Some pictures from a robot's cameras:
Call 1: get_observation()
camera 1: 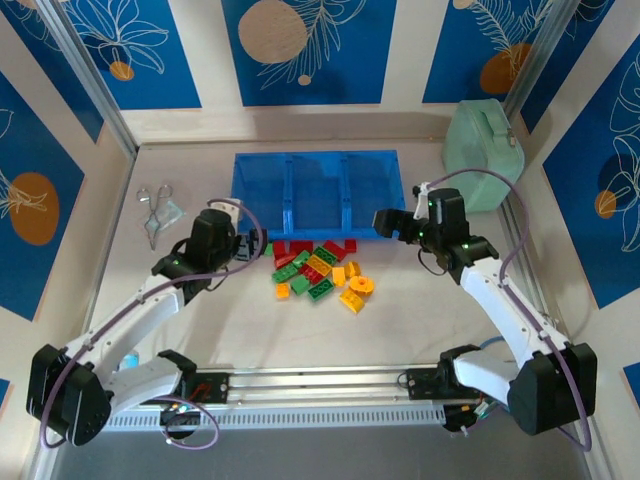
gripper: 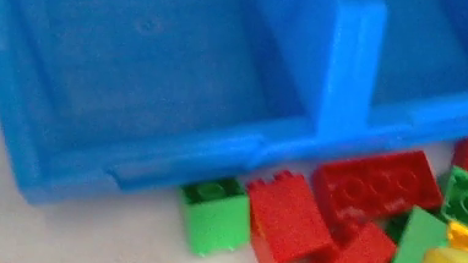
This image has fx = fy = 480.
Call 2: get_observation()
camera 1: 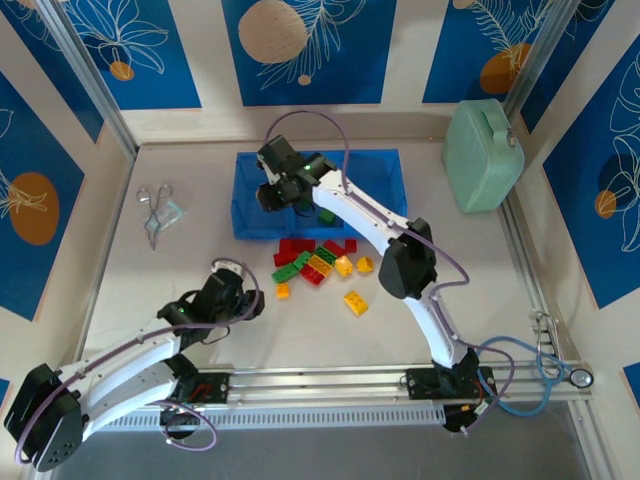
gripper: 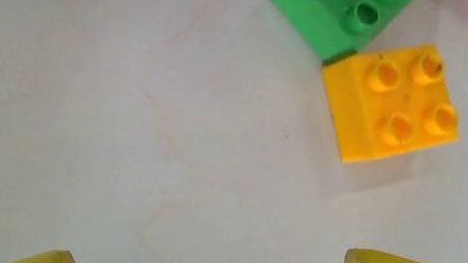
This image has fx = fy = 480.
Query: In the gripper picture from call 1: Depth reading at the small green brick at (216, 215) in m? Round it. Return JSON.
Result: {"answer_m": 0.24}
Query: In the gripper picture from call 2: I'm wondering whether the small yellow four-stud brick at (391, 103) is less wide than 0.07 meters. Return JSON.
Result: {"answer": true}
